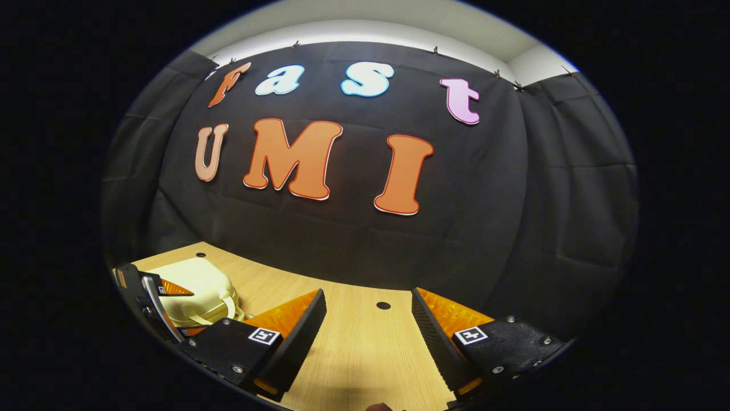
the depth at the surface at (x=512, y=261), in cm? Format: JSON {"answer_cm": 56.0}
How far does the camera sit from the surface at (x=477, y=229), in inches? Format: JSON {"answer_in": 24.0}
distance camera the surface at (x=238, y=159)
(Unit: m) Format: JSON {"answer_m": 0.568}
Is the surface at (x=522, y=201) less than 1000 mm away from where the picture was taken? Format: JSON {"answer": true}
